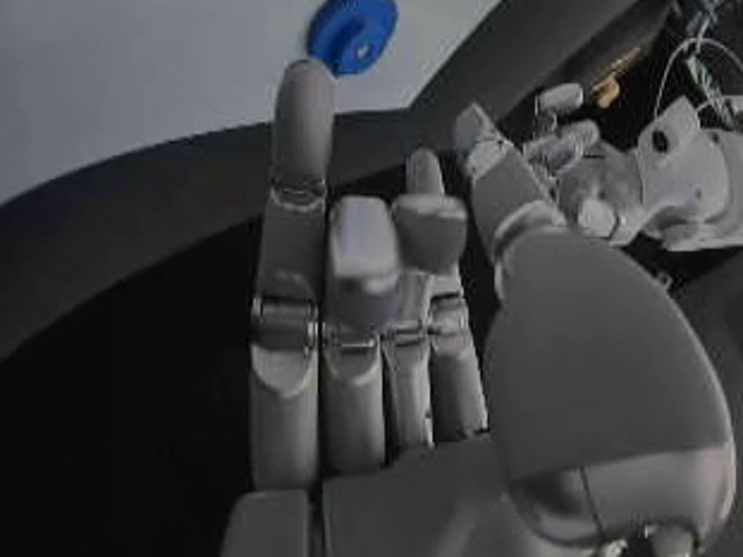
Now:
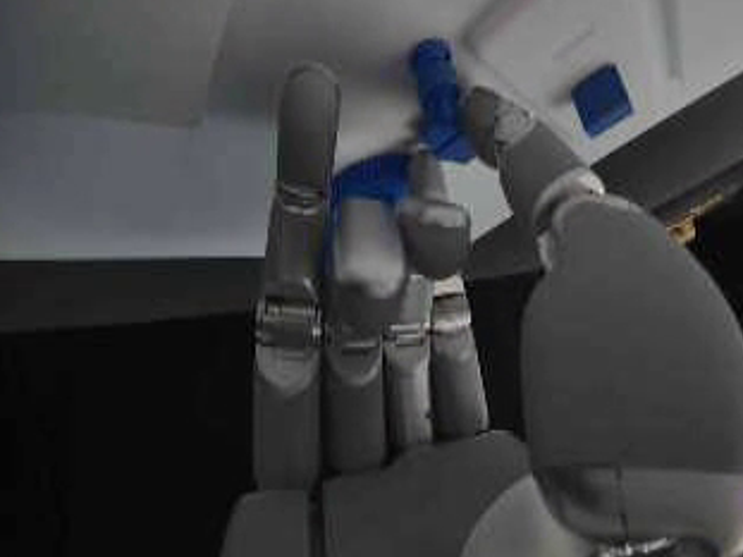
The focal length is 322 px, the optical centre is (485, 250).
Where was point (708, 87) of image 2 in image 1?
out of view
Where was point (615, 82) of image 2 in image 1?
out of view
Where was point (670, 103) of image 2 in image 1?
out of view
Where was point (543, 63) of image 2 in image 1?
out of view
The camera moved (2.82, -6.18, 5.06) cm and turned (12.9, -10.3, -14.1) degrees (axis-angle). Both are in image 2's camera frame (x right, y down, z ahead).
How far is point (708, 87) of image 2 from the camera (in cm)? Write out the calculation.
Match in image 1: out of view, so can't triangulate
Depth by eye ~ 17.6 cm
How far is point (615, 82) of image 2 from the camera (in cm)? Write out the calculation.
Match in image 1: out of view, so can't triangulate
Depth by eye ~ 11.5 cm
